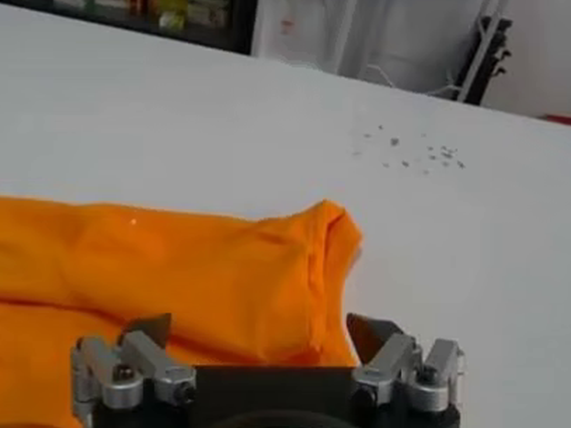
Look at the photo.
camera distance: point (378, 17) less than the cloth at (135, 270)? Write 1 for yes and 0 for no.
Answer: 0
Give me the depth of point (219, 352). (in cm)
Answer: 25.8 centimeters.
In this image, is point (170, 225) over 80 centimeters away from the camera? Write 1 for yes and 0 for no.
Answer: 0
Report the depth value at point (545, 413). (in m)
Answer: Close to 0.273 meters.
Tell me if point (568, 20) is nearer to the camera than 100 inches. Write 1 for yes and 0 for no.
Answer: 1
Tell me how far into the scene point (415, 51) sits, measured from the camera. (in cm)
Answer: Roughly 181.2 centimeters from the viewpoint.
